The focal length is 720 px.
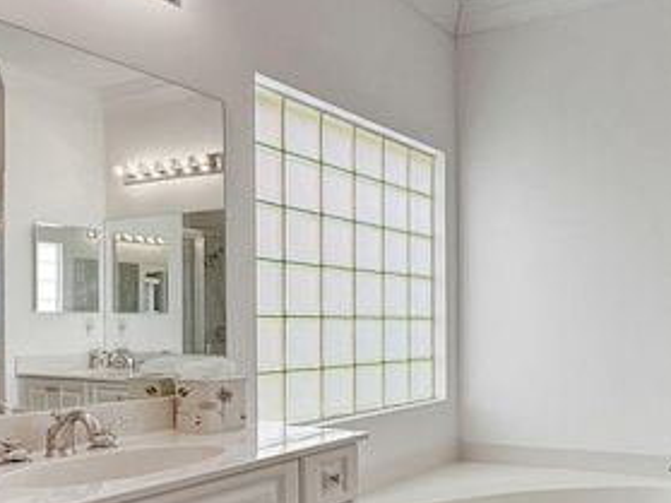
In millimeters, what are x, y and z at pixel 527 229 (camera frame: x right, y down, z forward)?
(922, -105, 3336)

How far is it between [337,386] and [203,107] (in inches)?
50.4

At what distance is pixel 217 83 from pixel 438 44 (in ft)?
4.78

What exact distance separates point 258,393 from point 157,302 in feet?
2.07

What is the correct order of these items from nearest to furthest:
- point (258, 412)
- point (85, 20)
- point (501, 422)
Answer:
point (85, 20), point (258, 412), point (501, 422)

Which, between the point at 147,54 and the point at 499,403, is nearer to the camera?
the point at 147,54

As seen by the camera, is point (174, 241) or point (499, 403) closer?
point (174, 241)

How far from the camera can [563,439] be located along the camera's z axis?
316 centimetres

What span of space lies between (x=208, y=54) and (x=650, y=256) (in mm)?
1920

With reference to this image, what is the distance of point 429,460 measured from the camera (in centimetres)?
331

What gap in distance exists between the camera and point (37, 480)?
172cm

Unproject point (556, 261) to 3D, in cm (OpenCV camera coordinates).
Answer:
(103, 4, 323)

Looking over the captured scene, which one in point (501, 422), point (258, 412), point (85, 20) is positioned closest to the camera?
point (85, 20)

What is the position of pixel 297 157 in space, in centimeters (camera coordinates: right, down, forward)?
(-12, -36, 297)

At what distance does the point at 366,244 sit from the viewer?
128 inches

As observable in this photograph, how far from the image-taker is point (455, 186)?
358cm

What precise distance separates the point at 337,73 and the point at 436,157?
2.72 ft

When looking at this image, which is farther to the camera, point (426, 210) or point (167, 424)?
point (426, 210)

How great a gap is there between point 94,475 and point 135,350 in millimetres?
388

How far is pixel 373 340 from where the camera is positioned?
10.6 ft

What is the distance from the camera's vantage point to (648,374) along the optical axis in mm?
2918

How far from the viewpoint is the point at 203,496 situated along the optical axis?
1.62m

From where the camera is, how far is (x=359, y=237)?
3232 millimetres
